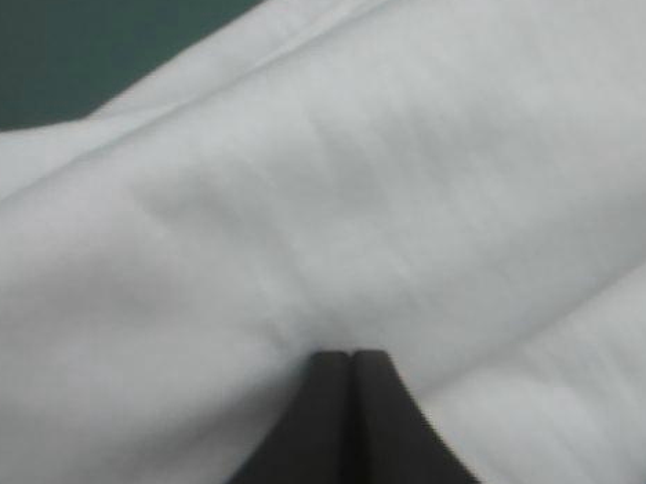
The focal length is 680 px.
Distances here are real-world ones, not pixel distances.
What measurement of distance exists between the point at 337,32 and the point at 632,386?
8.5 centimetres

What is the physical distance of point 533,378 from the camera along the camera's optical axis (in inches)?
4.98

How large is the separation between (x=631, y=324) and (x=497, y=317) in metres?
0.028

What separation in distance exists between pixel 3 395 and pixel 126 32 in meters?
0.064

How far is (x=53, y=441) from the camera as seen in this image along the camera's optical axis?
10.9 centimetres

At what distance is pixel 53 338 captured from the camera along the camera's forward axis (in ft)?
0.351

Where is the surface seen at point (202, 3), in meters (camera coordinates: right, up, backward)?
(-0.022, 0.044, -0.125)

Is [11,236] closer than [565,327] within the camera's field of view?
Yes

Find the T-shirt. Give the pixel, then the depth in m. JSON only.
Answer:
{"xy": [436, 171], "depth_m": 0.117}

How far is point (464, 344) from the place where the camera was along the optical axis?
0.122m

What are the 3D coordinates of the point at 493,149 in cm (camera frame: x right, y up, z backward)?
(3.0, 1.6, -11.9)

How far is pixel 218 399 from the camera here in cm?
11.3

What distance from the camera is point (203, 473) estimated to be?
118 mm

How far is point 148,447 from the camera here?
112 mm

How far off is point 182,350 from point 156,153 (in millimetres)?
32

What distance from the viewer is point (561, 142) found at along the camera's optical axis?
12.0 cm
